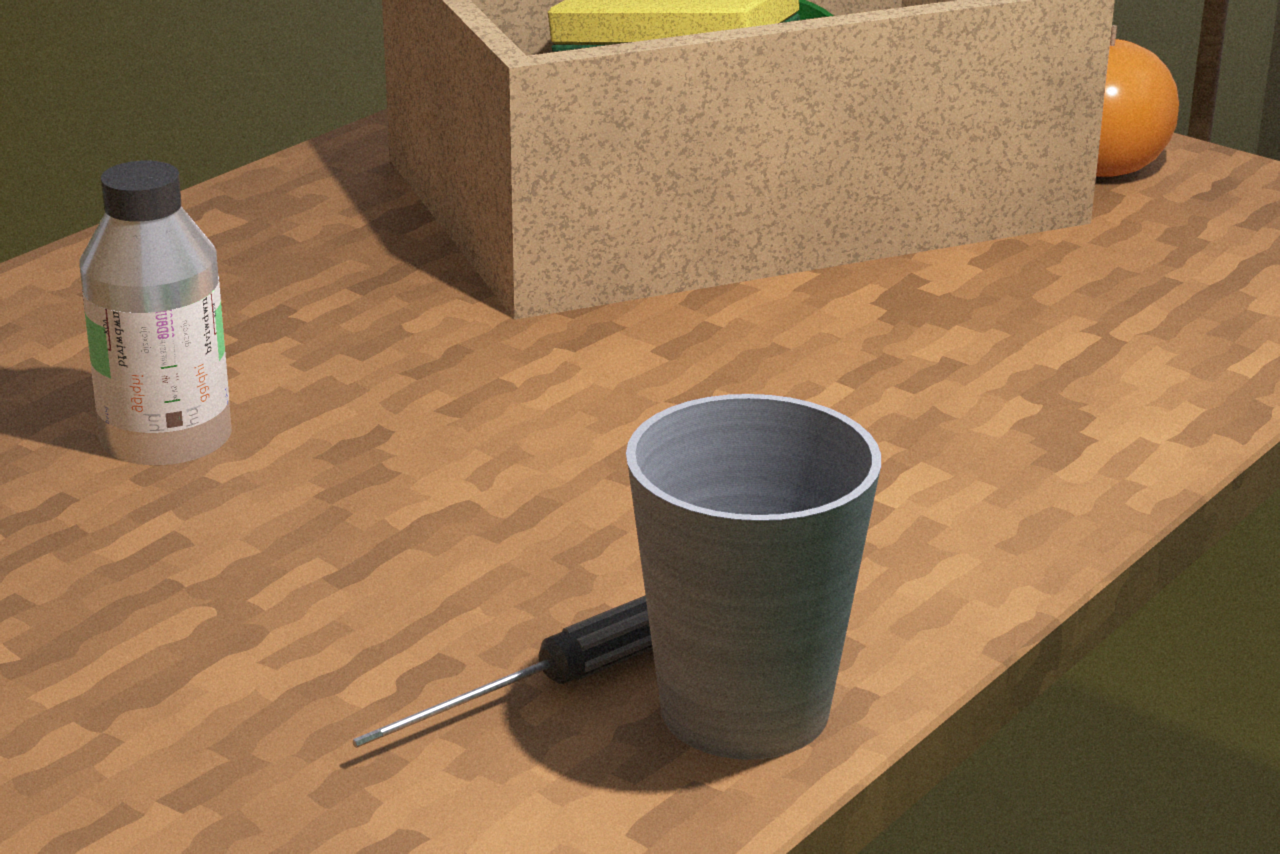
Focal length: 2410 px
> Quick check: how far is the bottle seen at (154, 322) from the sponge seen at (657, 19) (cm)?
Measured point to point, the bottle seen at (154, 322) and the sponge seen at (657, 19) are 32.2 centimetres apart.
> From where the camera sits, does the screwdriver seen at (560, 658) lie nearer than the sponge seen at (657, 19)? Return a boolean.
True
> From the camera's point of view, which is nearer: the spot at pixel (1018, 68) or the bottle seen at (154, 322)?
Of the bottle seen at (154, 322) and the spot at pixel (1018, 68), the one nearer the lens is the bottle seen at (154, 322).
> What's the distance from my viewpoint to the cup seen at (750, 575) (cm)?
Judging by eye, the cup seen at (750, 575) is 75.4 centimetres from the camera.
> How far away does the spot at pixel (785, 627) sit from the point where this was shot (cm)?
The camera is separated from the spot at pixel (785, 627) by 76.9 centimetres.
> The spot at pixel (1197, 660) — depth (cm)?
From the viewpoint of this photo, the spot at pixel (1197, 660) is 225.4 centimetres away.
